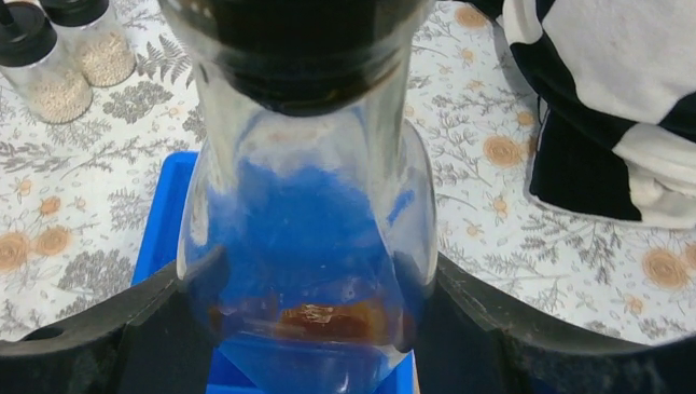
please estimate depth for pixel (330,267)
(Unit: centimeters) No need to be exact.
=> That's 9 centimeters.
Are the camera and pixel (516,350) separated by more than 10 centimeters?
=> nope
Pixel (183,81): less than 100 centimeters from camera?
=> yep
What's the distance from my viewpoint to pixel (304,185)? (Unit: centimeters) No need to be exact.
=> Maybe 8 centimeters.
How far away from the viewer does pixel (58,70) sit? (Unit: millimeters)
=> The camera is 429 millimeters from pixel (58,70).
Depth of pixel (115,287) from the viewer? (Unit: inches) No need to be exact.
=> Close to 16 inches.
